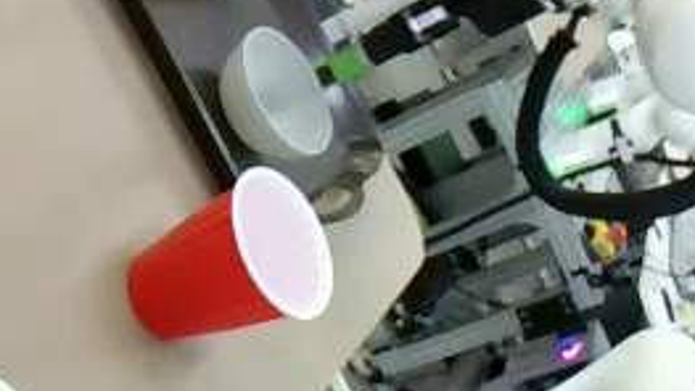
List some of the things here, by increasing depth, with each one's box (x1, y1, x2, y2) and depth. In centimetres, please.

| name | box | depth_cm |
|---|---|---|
| red plastic cup | [127, 166, 333, 341] | 57.4 |
| white bowl | [219, 26, 333, 161] | 76.1 |

